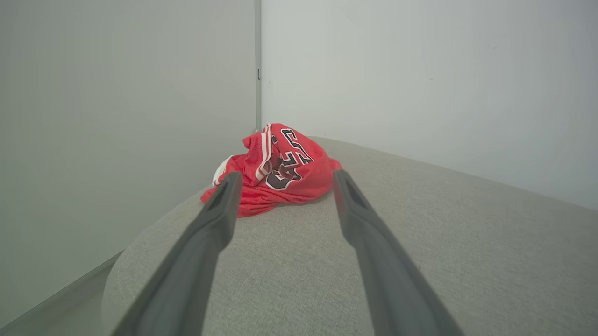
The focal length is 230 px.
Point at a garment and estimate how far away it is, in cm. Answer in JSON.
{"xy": [285, 166], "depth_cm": 33.1}
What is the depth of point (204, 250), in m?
0.07
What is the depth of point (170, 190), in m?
0.65
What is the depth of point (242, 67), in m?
0.76
